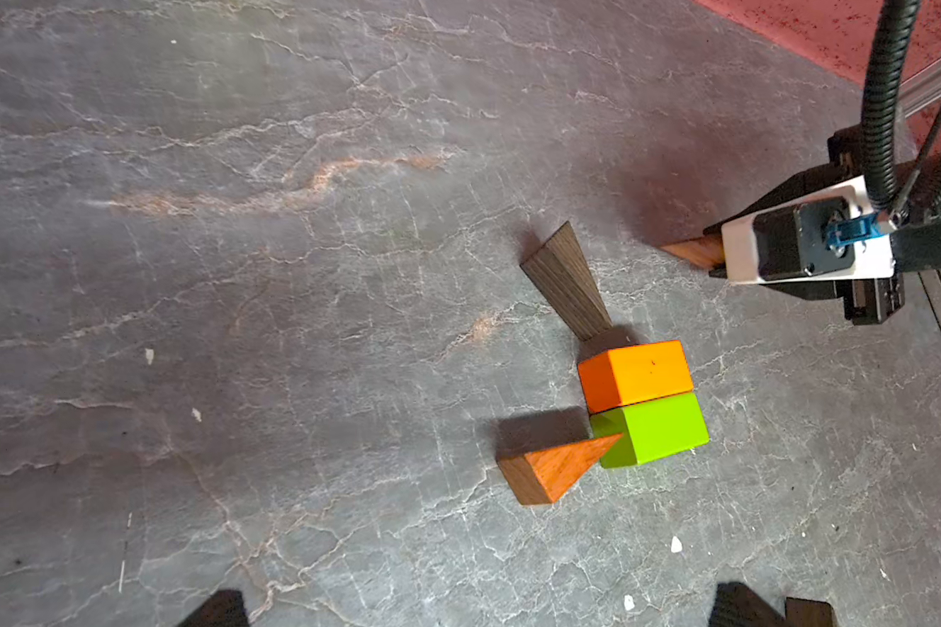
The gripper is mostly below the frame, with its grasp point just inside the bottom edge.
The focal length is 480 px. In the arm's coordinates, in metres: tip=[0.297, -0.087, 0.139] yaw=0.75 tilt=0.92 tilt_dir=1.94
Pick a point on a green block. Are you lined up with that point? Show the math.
Green block: at (662, 426)
Going straight down, the gripper lands at: (346, 570)
Offset right in the image ≈ 0.163 m
Offset up in the image ≈ 0.067 m
Image right, in the arm's axes = (cos(yaw), sin(yaw)) = (cos(0.75), sin(0.75)) = (0.732, 0.682)
Image up, in the arm's axes = (-sin(yaw), cos(yaw)) = (-0.682, 0.732)
Move = offset right × image right + offset up × image up = 0.163 × (0.732, 0.682) + 0.067 × (-0.682, 0.732) = (0.074, 0.160) m
Goal = tip + move = (0.297, -0.087) + (0.074, 0.160) = (0.371, 0.073) m
Distance to move = √(0.074² + 0.160²) = 0.176 m
Lined up (within 0.02 m)? 0.176 ≥ 0.02, so no
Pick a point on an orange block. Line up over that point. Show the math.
Orange block: at (634, 373)
Going straight down, the gripper lands at: (346, 570)
Offset right in the image ≈ 0.145 m
Offset up in the image ≈ 0.093 m
Image right, in the arm's axes = (cos(yaw), sin(yaw)) = (cos(0.75), sin(0.75)) = (0.732, 0.682)
Image up, in the arm's axes = (-sin(yaw), cos(yaw)) = (-0.682, 0.732)
Move = offset right × image right + offset up × image up = 0.145 × (0.732, 0.682) + 0.093 × (-0.682, 0.732) = (0.043, 0.167) m
Goal = tip + move = (0.297, -0.087) + (0.043, 0.167) = (0.340, 0.080) m
Distance to move = √(0.043² + 0.167²) = 0.172 m
Already lined up (within 0.02 m)? 0.172 ≥ 0.02, so no
